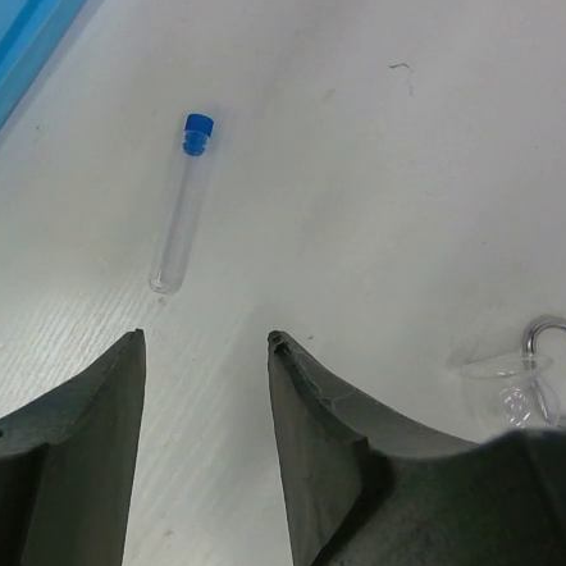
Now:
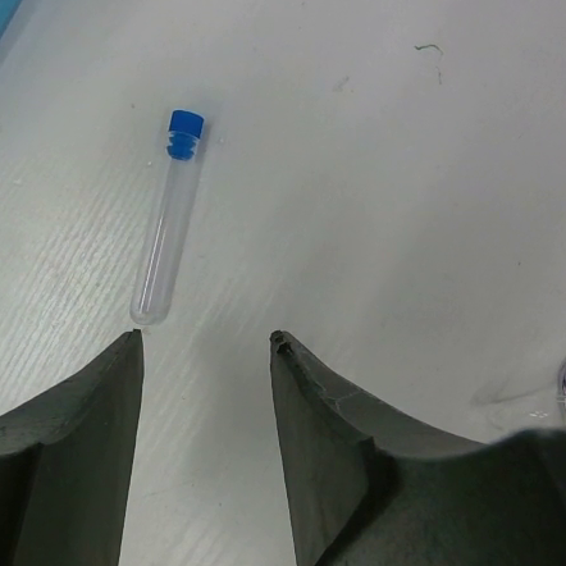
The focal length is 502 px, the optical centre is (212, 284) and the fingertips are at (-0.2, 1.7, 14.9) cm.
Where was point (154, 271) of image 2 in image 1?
[170, 247]
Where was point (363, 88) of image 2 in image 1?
[346, 99]
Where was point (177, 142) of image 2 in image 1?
[191, 140]
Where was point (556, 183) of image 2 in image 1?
[511, 176]
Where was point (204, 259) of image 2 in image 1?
[212, 239]
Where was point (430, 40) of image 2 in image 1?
[402, 59]
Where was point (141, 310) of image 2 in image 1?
[159, 279]
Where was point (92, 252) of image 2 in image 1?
[117, 233]
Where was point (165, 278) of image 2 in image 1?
[180, 254]
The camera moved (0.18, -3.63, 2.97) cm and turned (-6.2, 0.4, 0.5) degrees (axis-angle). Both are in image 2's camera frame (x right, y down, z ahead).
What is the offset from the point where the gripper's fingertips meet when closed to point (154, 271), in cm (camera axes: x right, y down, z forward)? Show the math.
Same point in image 1: (170, 247)
Lens distortion: small
Without the rotation = (170, 247) rotated by (6.2, -0.4, -0.5) degrees = (165, 192)
Disparity in y = 192 − 271 = -79 px
Pixels from centre = 192 − 284 = -92 px
Depth = (focal length × move down − pixels from centre × move ahead) ÷ disparity = (502 × (-3.63) − (-92) × 2.97) ÷ (-79) = (-1822.26 − (-273.24)) ÷ (-79) = -1549.02 ÷ (-79) = 19.6 cm
Right of the camera = (x − centre x) × depth ÷ focal length = (154 − 212) × 19.6 ÷ 502 = -2.3 cm
Down from the camera = (y − centre y) × depth ÷ focal length = (271 − 284) × 19.6 ÷ 502 = -0.5 cm
Offset = (right, down, depth) − fingertips = (-2.3, -0.5, 19.6) − (-0.2, 1.7, 14.9) = (-2.1, -2.2, 4.7) cm
Between the fingers? no
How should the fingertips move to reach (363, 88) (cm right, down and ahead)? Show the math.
Same point in image 1: (346, 99)
Lens distortion: small
Without the rotation = (346, 99) rotated by (6.2, -0.4, -0.5) degrees = (347, 34)
Disparity in y = 34 − 88 = -54 px
Pixels from centre = 34 − 284 = -250 px
Depth = (focal length × move down − pixels from centre × move ahead) ÷ disparity = (502 × (-3.63) − (-250) × 2.97) ÷ (-54) = (-1822.26 − (-742.5)) ÷ (-54) = -1079.76 ÷ (-54) = 20.0 cm
Right of the camera = (x − centre x) × depth ÷ focal length = (363 − 212) × 20.0 ÷ 502 = 6.0 cm
Down from the camera = (y − centre y) × depth ÷ focal length = (88 − 284) × 20.0 ÷ 502 = -7.8 cm
Offset = (right, down, depth) − fingertips = (6.0, -7.8, 20.0) − (-0.2, 1.7, 14.9) = (6.2, -9.5, 5.1) cm
Between the fingers? no
